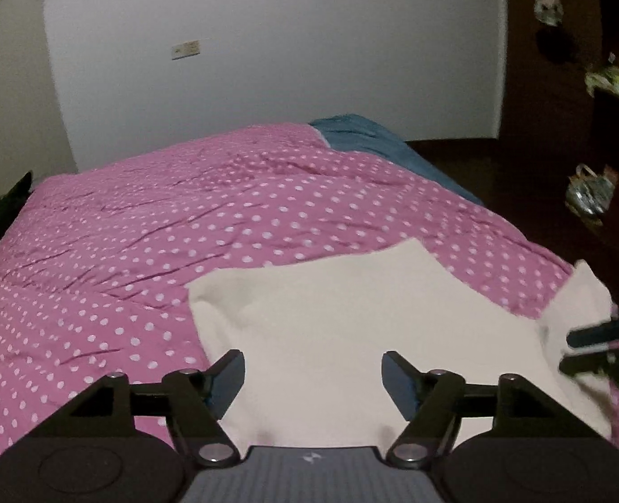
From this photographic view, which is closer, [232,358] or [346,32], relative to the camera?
[232,358]

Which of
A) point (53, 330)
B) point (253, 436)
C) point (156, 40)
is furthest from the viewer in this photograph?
point (156, 40)

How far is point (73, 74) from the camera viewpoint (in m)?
1.443

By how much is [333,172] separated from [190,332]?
1.494 ft

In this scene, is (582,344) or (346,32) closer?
(582,344)

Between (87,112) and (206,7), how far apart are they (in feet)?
3.154

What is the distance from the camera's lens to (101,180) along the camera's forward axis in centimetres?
85.9

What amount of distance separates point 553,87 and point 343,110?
157.6 centimetres

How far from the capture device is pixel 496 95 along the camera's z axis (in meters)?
2.318

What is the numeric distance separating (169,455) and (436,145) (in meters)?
2.789

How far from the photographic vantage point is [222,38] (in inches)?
65.23

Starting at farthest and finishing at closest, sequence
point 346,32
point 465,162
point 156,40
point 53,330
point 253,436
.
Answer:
point 465,162 > point 346,32 > point 156,40 > point 53,330 > point 253,436

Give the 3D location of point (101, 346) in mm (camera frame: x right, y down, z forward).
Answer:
(-212, 92, 280)

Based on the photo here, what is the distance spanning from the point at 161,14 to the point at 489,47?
240.2cm

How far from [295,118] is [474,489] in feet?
7.352

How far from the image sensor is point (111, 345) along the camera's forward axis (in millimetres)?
282

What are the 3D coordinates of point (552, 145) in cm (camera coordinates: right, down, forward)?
(175.8, -81.4, 186.3)

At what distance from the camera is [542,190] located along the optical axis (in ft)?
6.607

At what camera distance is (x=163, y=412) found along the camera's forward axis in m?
0.083

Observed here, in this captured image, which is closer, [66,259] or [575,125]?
[66,259]

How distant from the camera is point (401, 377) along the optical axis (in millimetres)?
117

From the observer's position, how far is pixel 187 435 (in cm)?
6.3

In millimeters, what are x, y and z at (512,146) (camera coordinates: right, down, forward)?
(1685, -910, 2320)
